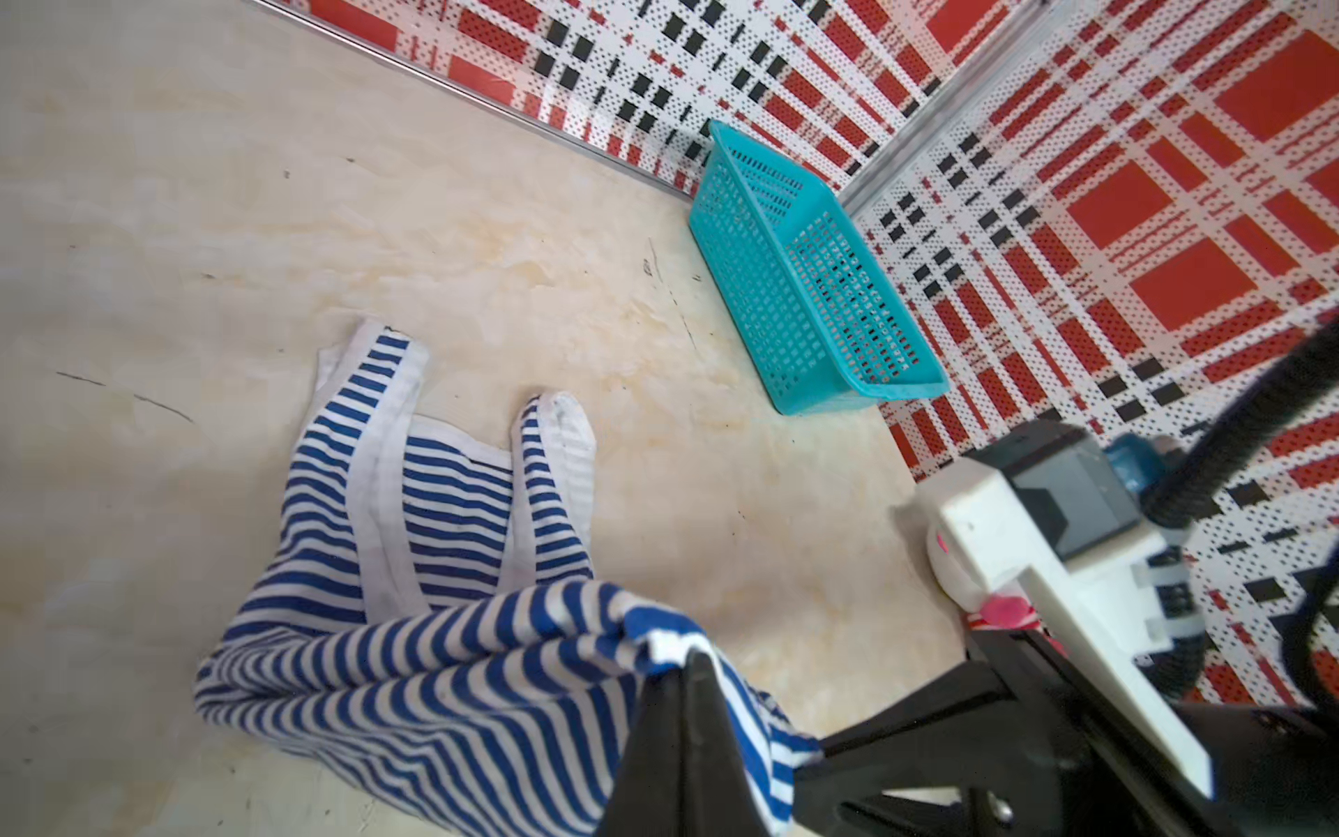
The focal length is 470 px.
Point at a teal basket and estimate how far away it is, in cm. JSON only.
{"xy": [830, 370], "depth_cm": 44.7}
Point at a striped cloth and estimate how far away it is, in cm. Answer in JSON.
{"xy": [429, 652], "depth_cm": 11.7}
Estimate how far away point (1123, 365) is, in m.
0.548
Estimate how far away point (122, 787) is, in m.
0.162
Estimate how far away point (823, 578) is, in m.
0.436
